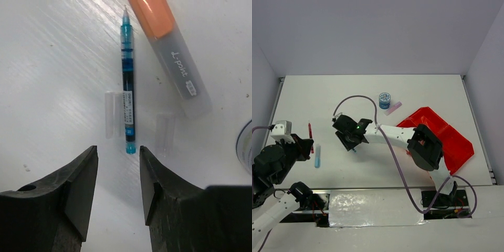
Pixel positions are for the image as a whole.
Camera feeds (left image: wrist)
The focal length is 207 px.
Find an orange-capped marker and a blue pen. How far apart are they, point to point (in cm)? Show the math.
Orange-capped marker: at (173, 53), depth ~ 15.4 cm
Blue pen: at (128, 104), depth ~ 17.7 cm
Gap in the image plane ~ 5.0 cm
Depth gap = 17.7 - 15.4 = 2.3 cm
Total distance = sqrt(gap in the image plane**2 + depth gap**2) = sqrt(5.0**2 + 2.3**2) = 5.5 cm
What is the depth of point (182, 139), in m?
0.192
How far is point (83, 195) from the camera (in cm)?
10.4
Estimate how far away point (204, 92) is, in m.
0.169
